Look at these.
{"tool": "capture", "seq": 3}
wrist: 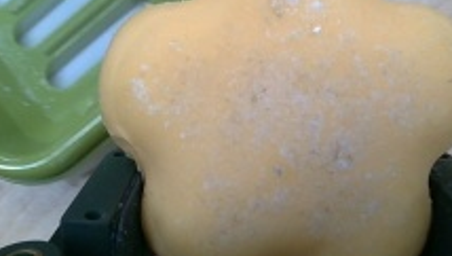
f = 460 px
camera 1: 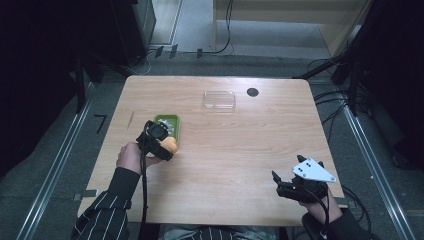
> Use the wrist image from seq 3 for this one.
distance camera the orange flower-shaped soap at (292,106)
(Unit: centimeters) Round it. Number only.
8
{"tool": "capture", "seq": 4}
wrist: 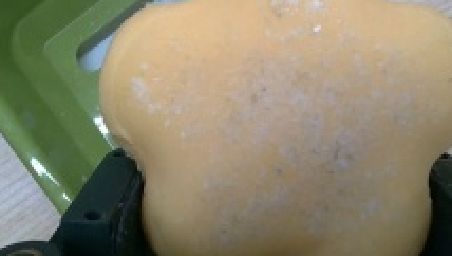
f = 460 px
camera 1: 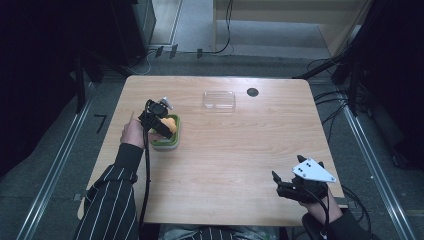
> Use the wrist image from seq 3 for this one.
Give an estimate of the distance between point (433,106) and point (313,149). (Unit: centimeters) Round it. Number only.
2
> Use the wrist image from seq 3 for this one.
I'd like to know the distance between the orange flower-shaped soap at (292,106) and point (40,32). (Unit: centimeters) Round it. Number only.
11
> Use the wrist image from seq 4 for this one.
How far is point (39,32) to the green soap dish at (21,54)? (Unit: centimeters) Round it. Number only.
1
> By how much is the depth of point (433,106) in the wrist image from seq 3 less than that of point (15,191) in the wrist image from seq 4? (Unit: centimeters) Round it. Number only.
9
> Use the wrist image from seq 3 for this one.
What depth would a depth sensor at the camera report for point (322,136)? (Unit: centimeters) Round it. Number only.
8
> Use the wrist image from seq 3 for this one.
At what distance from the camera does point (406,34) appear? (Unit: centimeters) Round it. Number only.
8
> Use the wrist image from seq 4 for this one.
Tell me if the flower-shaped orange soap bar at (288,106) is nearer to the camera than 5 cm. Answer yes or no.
No
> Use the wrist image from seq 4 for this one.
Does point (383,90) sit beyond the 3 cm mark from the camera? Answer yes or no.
Yes
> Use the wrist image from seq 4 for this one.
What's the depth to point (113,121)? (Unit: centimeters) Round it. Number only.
8
